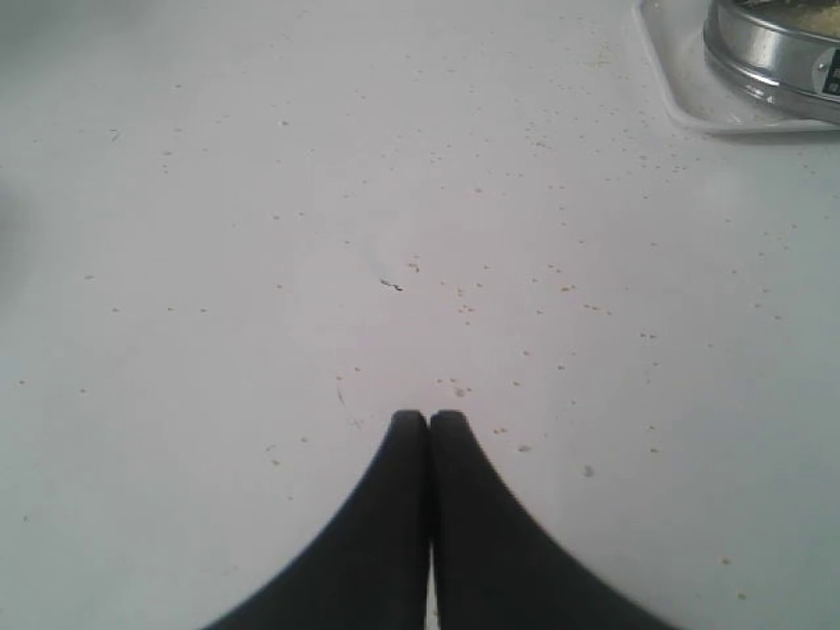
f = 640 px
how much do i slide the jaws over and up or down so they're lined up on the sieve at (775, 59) right 200 mm, then up 62 mm
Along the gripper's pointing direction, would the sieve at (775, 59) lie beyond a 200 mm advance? yes
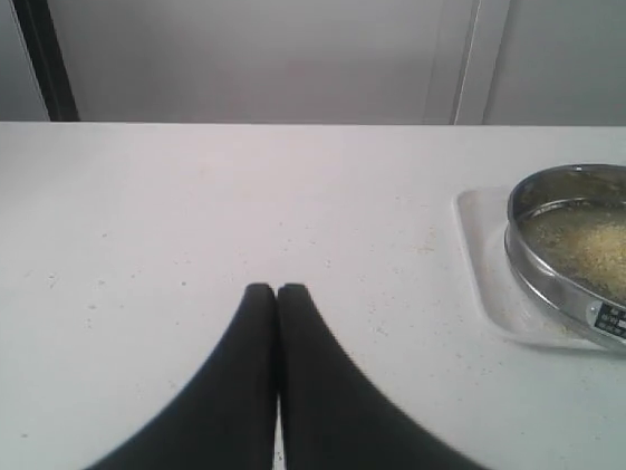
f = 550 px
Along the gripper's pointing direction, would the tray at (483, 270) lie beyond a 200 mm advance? yes
